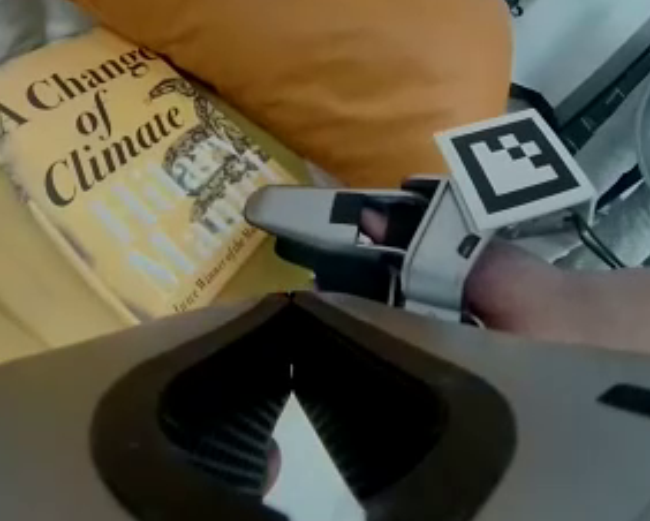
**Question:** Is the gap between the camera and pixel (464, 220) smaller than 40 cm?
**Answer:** yes

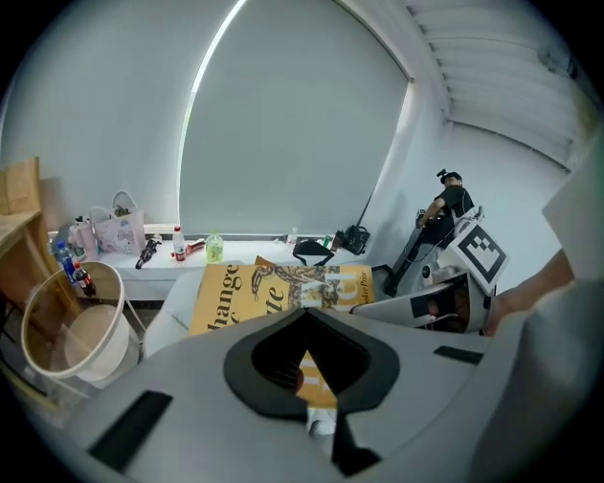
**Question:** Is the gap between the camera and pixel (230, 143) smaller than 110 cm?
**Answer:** yes

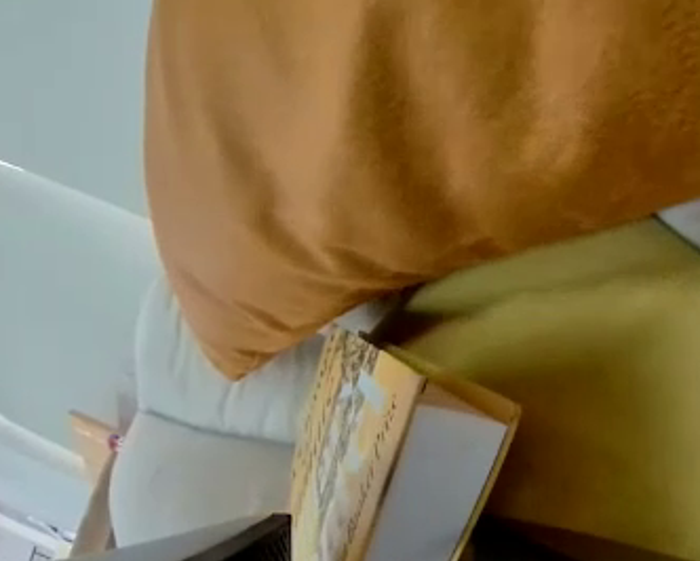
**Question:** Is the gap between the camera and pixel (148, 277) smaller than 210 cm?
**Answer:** yes

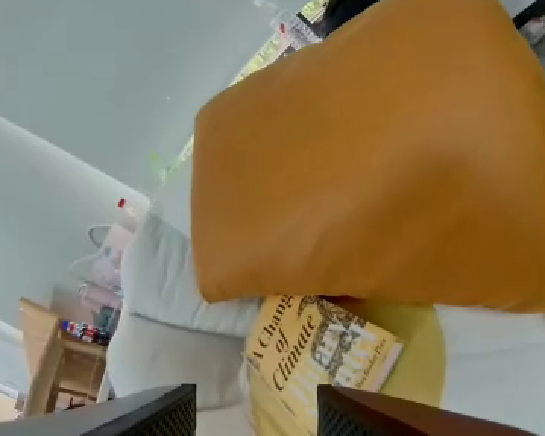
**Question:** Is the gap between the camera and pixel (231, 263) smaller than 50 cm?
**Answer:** yes

